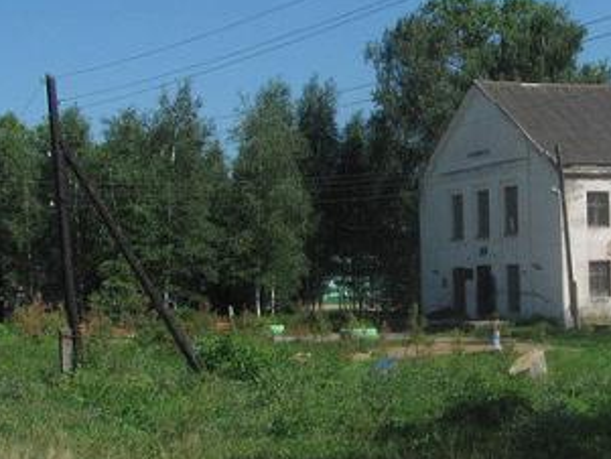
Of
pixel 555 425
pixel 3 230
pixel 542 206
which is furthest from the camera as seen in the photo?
pixel 3 230

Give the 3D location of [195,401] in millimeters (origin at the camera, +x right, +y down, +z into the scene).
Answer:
(-1797, 2840, 21306)

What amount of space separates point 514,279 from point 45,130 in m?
32.7

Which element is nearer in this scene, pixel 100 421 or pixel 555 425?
pixel 555 425

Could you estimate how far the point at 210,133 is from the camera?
213 feet

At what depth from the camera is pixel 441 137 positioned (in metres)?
61.4

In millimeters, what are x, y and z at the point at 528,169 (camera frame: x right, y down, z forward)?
(9344, -2511, 52503)

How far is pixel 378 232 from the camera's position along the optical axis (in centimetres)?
6838

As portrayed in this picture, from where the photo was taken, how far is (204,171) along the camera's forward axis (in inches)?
2471

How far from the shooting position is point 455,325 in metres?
53.1

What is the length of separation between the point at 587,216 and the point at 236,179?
1926 cm

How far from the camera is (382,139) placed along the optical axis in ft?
223

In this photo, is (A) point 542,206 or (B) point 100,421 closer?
(B) point 100,421

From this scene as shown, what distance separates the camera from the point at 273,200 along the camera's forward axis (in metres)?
62.0

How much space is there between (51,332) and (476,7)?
3634 centimetres

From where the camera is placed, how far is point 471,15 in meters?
70.3

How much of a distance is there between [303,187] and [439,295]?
9661mm

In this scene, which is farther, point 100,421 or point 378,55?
point 378,55

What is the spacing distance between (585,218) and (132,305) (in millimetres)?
20697

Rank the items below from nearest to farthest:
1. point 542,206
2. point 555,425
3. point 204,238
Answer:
point 555,425 → point 542,206 → point 204,238

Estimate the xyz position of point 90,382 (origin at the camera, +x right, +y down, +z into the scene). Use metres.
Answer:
(-4.02, 2.89, 24.43)

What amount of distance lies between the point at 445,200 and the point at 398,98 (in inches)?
394

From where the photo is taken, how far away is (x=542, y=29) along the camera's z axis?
70.2 meters
